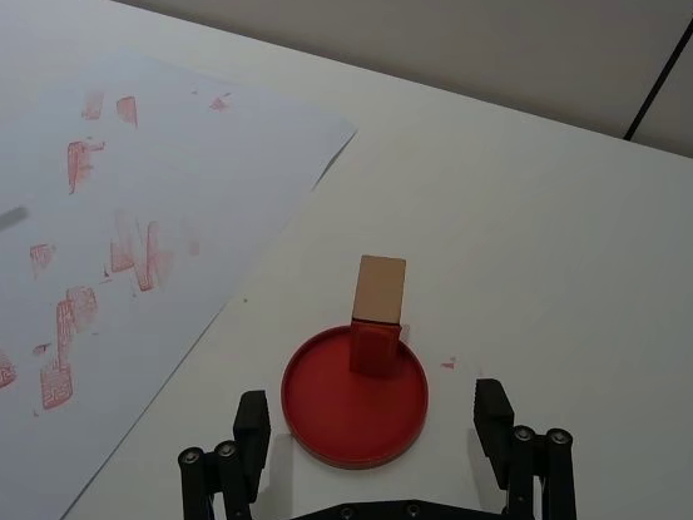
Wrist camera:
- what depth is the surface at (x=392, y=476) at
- 8 inches
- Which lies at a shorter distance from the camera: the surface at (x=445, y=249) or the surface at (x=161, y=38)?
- the surface at (x=445, y=249)
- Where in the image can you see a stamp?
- (x=377, y=308)
